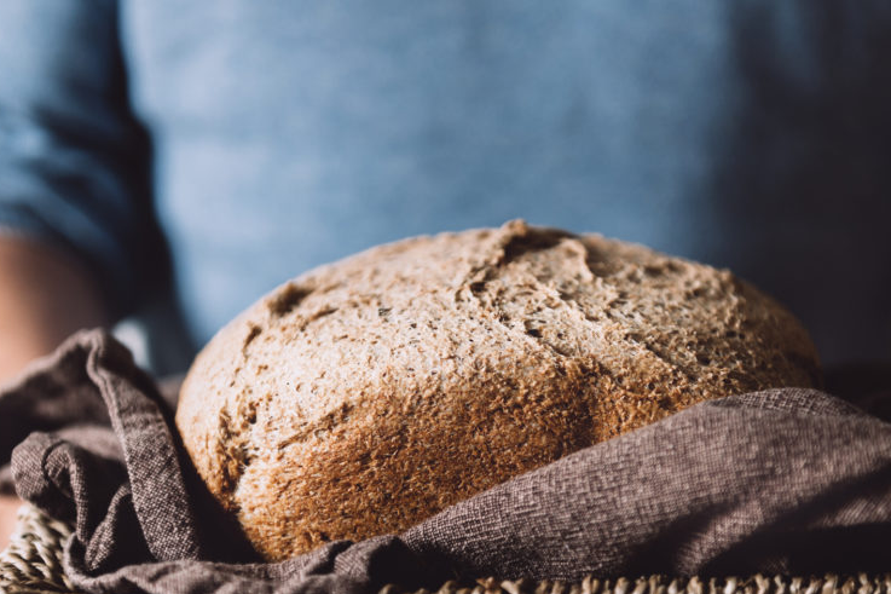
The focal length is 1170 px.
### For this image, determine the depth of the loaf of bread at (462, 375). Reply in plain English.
From the viewpoint of this photo, the loaf of bread at (462, 375) is 41.2 cm away.

